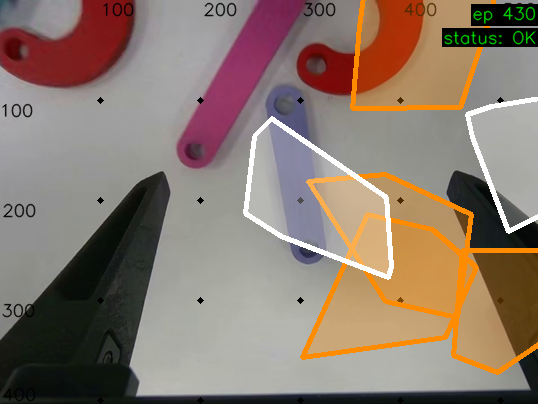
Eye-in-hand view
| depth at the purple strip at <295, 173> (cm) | 17.6 |
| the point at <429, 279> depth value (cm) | 19.1 |
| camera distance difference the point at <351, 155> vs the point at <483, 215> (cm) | 8.2 |
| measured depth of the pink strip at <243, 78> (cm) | 16.7 |
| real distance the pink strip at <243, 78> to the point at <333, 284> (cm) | 11.4 |
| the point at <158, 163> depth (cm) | 18.0 |
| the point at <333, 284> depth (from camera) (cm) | 19.2 |
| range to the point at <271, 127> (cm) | 17.2 |
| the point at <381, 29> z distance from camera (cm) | 16.6 |
